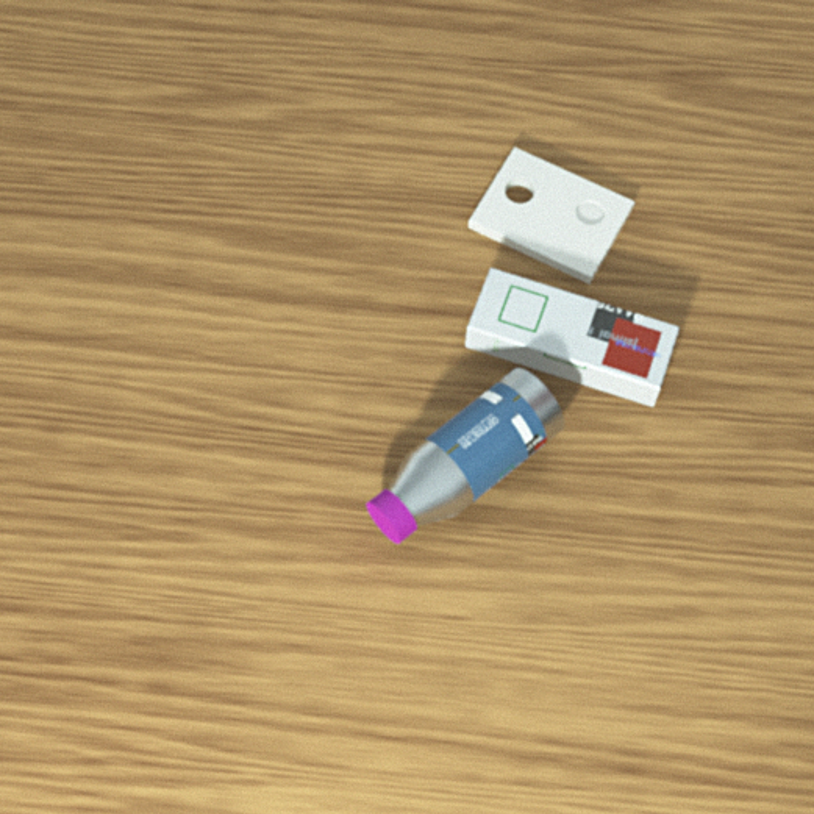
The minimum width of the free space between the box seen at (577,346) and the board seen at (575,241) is 1 inch.
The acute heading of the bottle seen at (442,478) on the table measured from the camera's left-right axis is 41°.
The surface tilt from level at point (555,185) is 0°.
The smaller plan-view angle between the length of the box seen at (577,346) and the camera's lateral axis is 20°.
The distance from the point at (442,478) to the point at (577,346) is 5 inches.
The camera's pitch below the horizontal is 64°.
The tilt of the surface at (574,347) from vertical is 90°.
